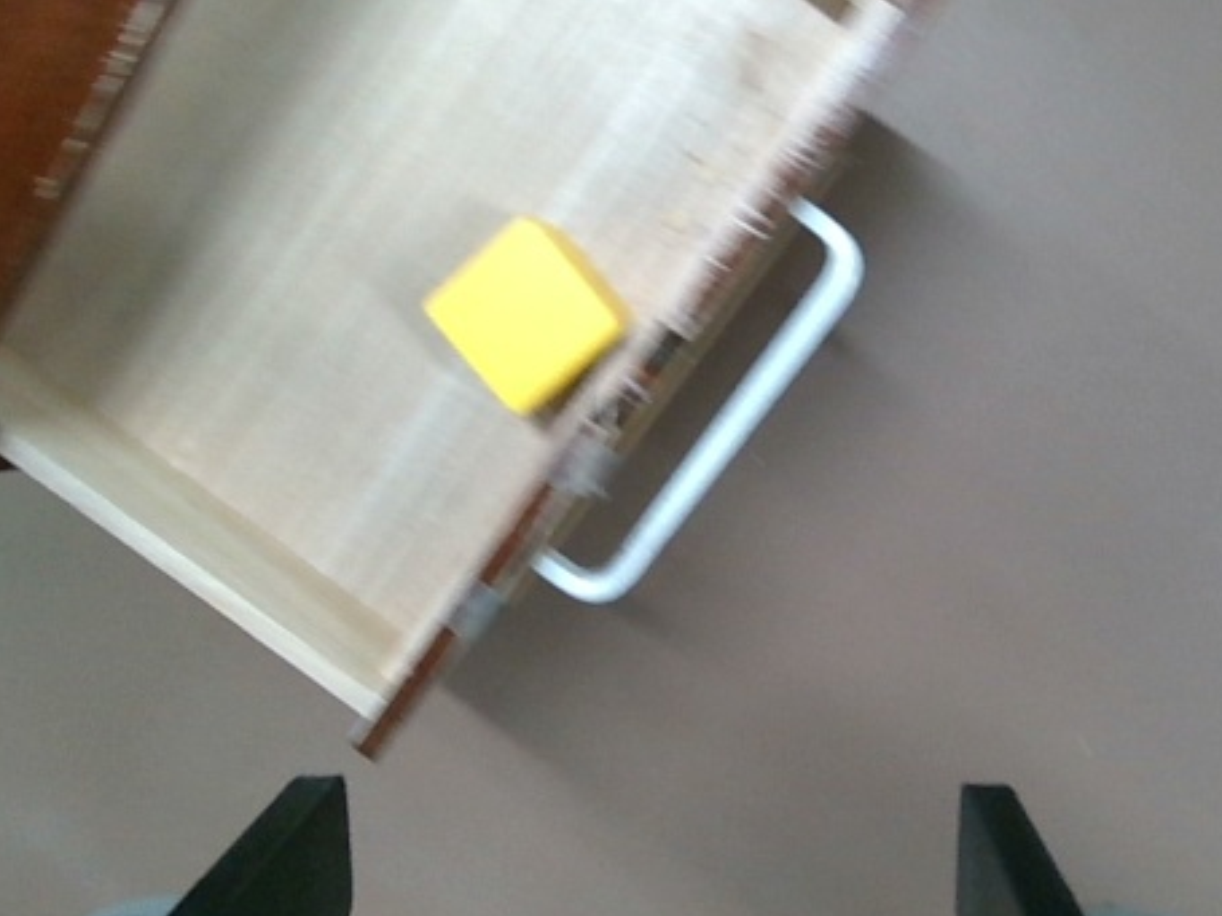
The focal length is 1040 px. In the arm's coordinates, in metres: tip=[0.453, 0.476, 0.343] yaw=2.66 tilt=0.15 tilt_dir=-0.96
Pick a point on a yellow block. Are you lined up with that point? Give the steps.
Yellow block: pixel (530, 312)
Where the gripper would land: (801, 519)
Error right in the picture ≈ -0.081 m
Error up in the picture ≈ 0.092 m
Picture right, in the arm's axes = (cos(yaw), sin(yaw)) = (cos(2.66), sin(2.66)) = (-0.886, 0.463)
Picture up, in the arm's axes = (-sin(yaw), cos(yaw)) = (-0.463, -0.886)
Move = error right · picture right + error up · picture up = -0.081 · (-0.886, 0.463) + 0.092 · (-0.463, -0.886) = (0.029, -0.119) m
New position = tip + move = (0.453, 0.476) + (0.029, -0.119) = (0.482, 0.357) m
Distance to move = √(0.029² + (-0.119)²) = 0.122 m
Lined up (within 0.02 m)? 0.122 ≥ 0.02, so no
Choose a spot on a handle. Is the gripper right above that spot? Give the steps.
Handle: pixel (597, 586)
Where the gripper would land: (801, 519)
Error right in the picture ≈ -0.067 m
Error up in the picture ≈ -0.007 m
Picture right, in the arm's axes = (cos(yaw), sin(yaw)) = (cos(2.66), sin(2.66)) = (-0.886, 0.463)
Picture up, in the arm's axes = (-sin(yaw), cos(yaw)) = (-0.463, -0.886)
Move = error right · picture right + error up · picture up = -0.067 · (-0.886, 0.463) + (-0.007) · (-0.463, -0.886) = (0.063, -0.025) m
New position = tip + move = (0.453, 0.476) + (0.063, -0.025) = (0.516, 0.451) m
Distance to move = √(0.063² + (-0.025)²) = 0.068 m
Lined up (within 0.02 m)? 0.068 ≥ 0.02, so no
